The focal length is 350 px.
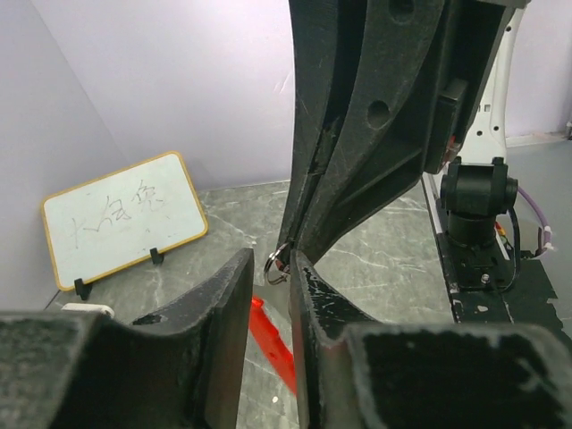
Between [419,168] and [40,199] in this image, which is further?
[40,199]

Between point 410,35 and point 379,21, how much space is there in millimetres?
11

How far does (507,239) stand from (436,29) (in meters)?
0.513

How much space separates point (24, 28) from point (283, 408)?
0.826 metres

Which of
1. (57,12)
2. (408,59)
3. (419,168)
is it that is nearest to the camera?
(408,59)

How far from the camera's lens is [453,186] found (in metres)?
0.447

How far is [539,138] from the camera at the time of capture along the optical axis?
688 mm

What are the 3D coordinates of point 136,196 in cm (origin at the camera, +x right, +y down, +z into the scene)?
(-30.6, -4.3, 71.8)

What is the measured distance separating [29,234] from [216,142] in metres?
0.429

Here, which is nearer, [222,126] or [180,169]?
[180,169]

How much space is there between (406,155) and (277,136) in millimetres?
670

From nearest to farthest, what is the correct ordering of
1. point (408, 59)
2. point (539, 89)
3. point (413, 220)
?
point (408, 59), point (413, 220), point (539, 89)

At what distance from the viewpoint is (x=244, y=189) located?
82.0 cm

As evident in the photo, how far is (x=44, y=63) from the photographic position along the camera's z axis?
0.710 meters

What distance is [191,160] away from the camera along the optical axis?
87.8 centimetres

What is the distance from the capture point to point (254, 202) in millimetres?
767

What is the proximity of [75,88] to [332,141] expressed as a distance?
84.5 centimetres

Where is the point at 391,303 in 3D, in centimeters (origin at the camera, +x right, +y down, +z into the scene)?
(14.8, 12.1, 48.9)

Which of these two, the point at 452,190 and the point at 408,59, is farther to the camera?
the point at 452,190

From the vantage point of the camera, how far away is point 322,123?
133 millimetres

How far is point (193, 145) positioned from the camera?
2.784 ft

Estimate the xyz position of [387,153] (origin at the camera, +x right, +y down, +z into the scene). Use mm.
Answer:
(45, -28, 153)

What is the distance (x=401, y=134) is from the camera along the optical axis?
0.151 metres
